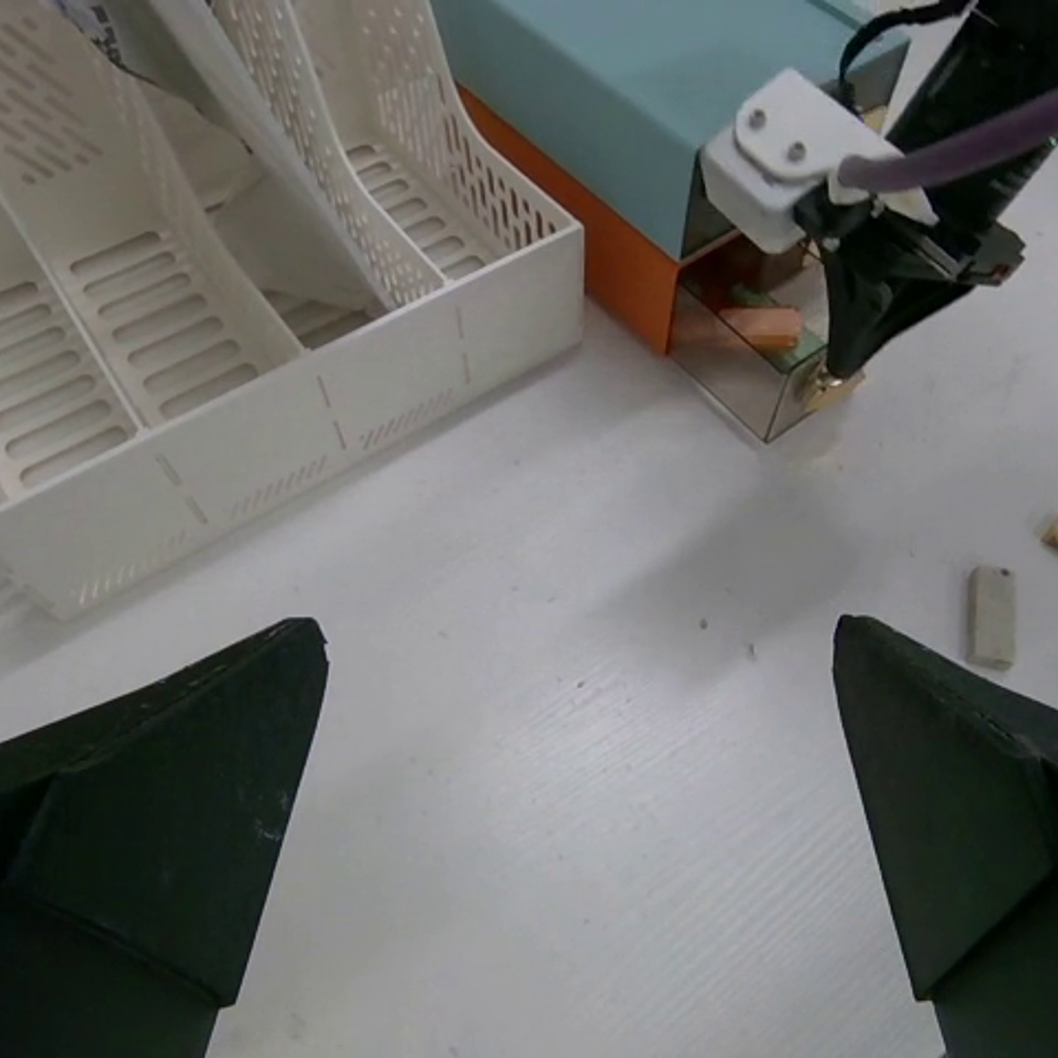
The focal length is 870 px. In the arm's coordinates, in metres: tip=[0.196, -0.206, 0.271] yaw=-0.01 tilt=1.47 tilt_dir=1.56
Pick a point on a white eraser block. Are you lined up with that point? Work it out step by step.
White eraser block: at (992, 585)
Where the gripper would land if lowered vertically: (572, 910)
Offset right in the picture ≈ 0.214 m
Offset up in the picture ≈ 0.155 m
Picture right, in the arm's axes = (cos(yaw), sin(yaw)) = (cos(-0.01), sin(-0.01)) = (1.000, -0.010)
Picture up, in the arm's axes = (-sin(yaw), cos(yaw)) = (0.010, 1.000)
Move = offset right * picture right + offset up * picture up = 0.214 * (1.000, -0.010) + 0.155 * (0.010, 1.000) = (0.216, 0.153) m
New position = tip + move = (0.196, -0.206) + (0.216, 0.153) = (0.412, -0.053) m
Length of the move = sqrt(0.216^2 + 0.153^2) = 0.265 m
Lined up (within 0.02 m)? 0.265 >= 0.02, so no
